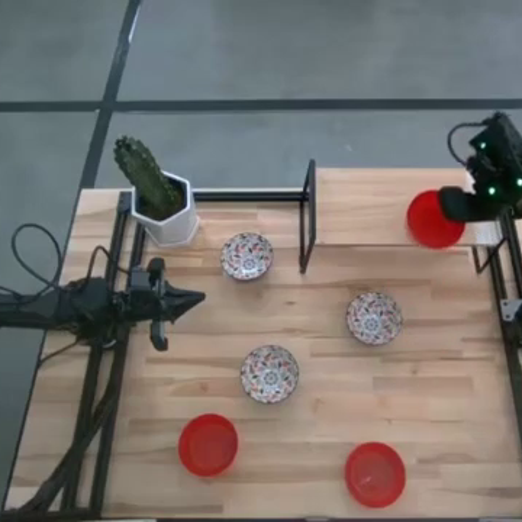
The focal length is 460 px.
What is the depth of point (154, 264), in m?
0.900
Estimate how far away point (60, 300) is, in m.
0.848
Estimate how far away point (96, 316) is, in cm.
81.1
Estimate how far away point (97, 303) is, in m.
0.774
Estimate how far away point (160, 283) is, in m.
0.906
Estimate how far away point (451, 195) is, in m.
0.802
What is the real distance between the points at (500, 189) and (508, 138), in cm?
8.6
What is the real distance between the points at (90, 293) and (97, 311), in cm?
3.5
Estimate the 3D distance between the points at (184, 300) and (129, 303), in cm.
9.8
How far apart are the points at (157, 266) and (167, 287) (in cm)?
5.5
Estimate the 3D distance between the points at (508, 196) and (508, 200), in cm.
1.1
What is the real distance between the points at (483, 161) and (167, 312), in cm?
63.4
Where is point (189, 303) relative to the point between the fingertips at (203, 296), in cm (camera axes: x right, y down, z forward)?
-2.5, 1.3, -1.3
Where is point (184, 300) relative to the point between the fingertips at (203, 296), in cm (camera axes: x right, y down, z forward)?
-3.1, 0.7, -2.0
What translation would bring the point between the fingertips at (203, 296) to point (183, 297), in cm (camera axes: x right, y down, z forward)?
-3.5, 0.1, -1.7
